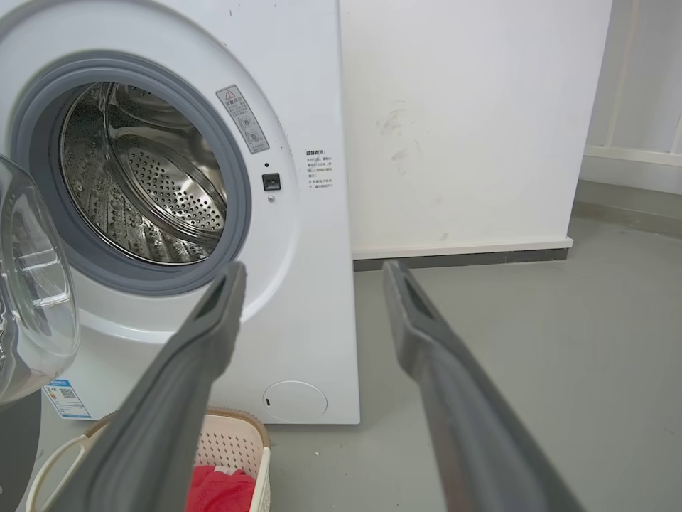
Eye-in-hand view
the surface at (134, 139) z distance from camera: 75 cm
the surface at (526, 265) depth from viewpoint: 115 cm
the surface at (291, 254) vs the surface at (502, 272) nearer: The surface at (291, 254)
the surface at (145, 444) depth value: 6 cm
